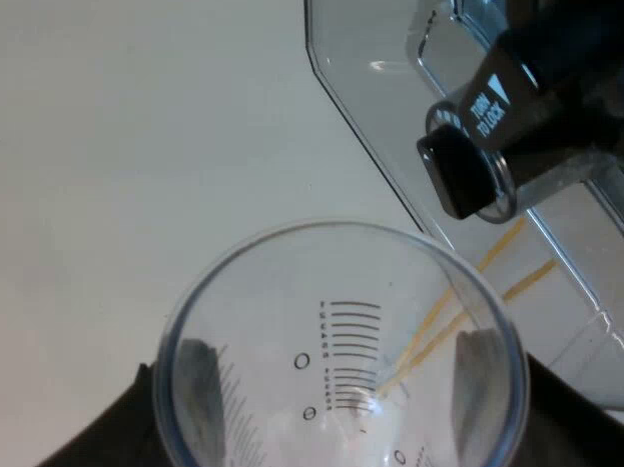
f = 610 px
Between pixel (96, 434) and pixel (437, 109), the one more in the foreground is pixel (96, 434).
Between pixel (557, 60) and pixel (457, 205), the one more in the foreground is pixel (557, 60).
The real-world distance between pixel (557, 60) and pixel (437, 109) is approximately 5.0 centimetres.
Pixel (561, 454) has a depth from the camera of 7.4 centimetres.
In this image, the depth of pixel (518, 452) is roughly 8.8 centimetres.
